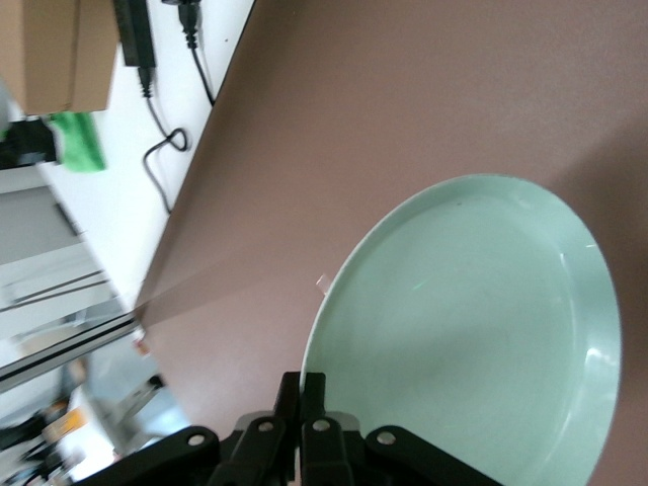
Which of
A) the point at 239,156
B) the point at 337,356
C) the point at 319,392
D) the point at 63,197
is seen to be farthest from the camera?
the point at 63,197

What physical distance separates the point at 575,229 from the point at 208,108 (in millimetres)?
470

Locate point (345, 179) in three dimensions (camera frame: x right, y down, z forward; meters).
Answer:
(0.020, -0.071, 0.414)

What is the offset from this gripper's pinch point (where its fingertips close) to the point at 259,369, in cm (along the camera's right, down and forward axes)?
(-10.2, 14.0, 48.6)

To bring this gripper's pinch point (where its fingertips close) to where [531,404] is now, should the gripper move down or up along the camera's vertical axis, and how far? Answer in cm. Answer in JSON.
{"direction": "down", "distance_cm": 2.3}

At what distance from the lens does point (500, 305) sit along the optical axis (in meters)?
0.19

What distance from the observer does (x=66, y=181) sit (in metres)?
0.97

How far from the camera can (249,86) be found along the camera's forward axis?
0.46 meters

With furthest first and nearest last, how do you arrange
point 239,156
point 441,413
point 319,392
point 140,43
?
1. point 140,43
2. point 239,156
3. point 441,413
4. point 319,392

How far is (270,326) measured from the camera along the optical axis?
1.933ft

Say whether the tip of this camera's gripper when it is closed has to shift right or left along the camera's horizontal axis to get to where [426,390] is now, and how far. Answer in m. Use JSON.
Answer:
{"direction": "right", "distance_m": 0.059}

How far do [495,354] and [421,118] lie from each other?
0.715ft

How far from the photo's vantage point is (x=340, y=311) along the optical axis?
6.51 inches

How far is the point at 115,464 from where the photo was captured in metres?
0.10

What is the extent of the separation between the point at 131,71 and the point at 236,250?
13.21 inches

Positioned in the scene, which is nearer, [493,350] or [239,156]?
[493,350]

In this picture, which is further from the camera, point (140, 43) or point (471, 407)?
point (140, 43)

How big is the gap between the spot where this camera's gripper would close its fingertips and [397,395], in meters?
0.05

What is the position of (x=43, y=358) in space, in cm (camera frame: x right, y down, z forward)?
(-64.2, 25.2, 87.8)

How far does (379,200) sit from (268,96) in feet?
0.59

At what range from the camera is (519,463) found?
210 mm

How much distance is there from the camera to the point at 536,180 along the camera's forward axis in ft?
0.98

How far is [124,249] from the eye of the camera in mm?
865

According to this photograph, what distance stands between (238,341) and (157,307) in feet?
0.93

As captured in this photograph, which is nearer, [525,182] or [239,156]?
[525,182]

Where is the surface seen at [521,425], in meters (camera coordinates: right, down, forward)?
(0.105, 0.096, 0.210)

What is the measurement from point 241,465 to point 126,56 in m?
0.64
